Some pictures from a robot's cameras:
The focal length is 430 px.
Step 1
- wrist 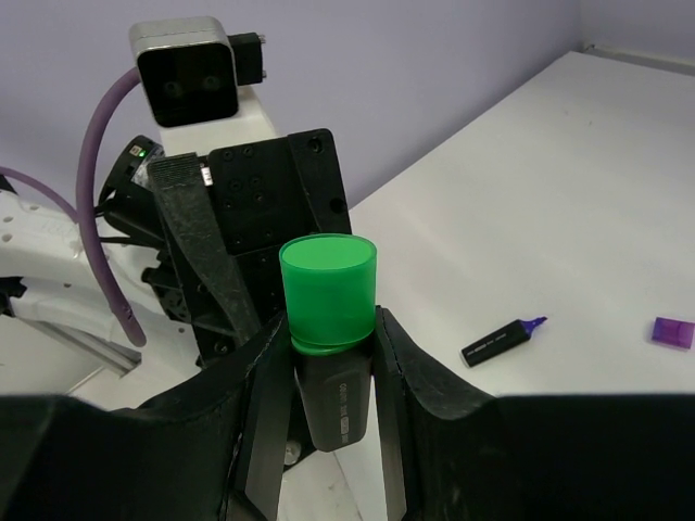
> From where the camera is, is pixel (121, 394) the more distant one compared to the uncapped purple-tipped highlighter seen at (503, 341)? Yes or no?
yes
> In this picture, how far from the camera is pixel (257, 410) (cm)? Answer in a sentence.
Pixel (257, 410) sits 8.0 centimeters from the camera.
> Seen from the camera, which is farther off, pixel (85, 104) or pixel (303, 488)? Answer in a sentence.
Checking pixel (85, 104) against pixel (303, 488), the farther from the camera turns out to be pixel (85, 104).
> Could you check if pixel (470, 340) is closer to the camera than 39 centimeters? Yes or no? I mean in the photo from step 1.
no
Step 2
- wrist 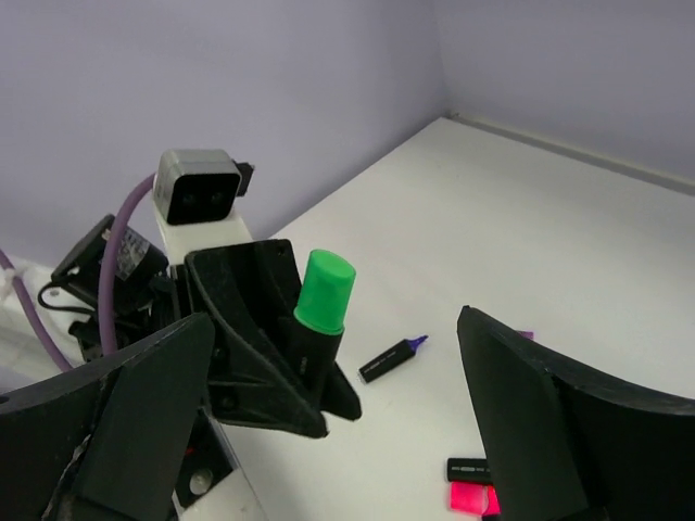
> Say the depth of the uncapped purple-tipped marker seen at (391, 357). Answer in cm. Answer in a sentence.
The scene depth at the uncapped purple-tipped marker seen at (391, 357) is 54.8 centimeters.
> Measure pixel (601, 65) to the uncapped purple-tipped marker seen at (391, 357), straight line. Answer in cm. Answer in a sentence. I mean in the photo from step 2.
Taking depth into account, pixel (601, 65) and the uncapped purple-tipped marker seen at (391, 357) are 51.5 centimeters apart.
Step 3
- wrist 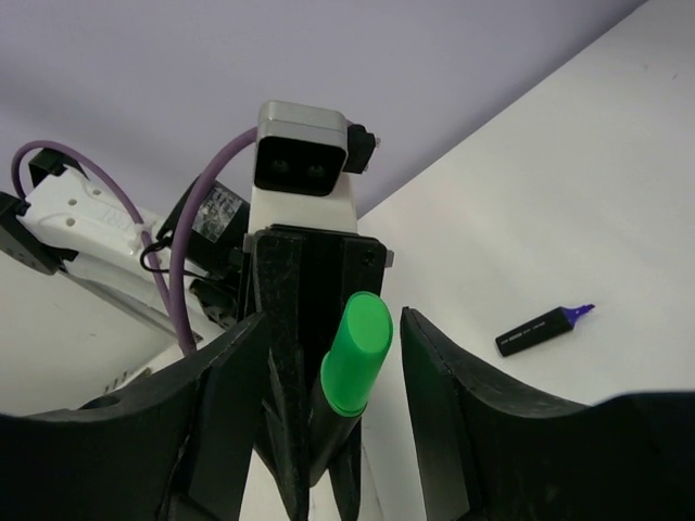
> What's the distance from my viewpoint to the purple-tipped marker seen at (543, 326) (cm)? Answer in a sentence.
The distance between the lens and the purple-tipped marker seen at (543, 326) is 42.2 centimeters.
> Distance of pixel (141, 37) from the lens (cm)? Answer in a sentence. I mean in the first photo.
The scene depth at pixel (141, 37) is 17.9 centimeters.
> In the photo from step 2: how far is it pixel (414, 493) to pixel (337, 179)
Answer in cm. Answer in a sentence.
In the real scene, pixel (414, 493) and pixel (337, 179) are separated by 60.4 centimeters, point to point.
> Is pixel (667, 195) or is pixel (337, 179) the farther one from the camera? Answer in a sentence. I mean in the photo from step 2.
Depth comparison of pixel (667, 195) and pixel (337, 179): the farther is pixel (337, 179).
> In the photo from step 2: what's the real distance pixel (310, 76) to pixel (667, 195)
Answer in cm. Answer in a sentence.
Measured in 3D, the distance from pixel (310, 76) to pixel (667, 195) is 58.1 centimeters.
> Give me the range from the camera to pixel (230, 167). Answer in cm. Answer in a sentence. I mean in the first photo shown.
From the lens, pixel (230, 167) is about 18.6 centimeters away.
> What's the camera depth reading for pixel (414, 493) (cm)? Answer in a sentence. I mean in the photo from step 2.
Looking through the camera, pixel (414, 493) is about 44.4 centimeters away.
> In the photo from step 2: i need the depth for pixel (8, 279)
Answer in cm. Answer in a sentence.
Pixel (8, 279) is at a depth of 34.9 centimeters.
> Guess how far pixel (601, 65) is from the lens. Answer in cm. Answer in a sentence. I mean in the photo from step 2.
The distance between the lens and pixel (601, 65) is 61.3 centimeters.
